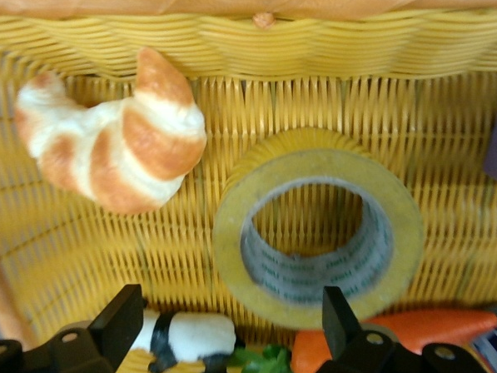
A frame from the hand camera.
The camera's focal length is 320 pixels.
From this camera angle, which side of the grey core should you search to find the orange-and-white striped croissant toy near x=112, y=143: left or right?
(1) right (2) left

(2) left

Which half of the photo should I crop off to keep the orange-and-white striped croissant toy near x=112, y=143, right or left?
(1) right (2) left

(1) right

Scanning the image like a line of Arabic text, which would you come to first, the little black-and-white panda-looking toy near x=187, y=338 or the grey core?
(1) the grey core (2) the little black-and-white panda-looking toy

(1) the grey core

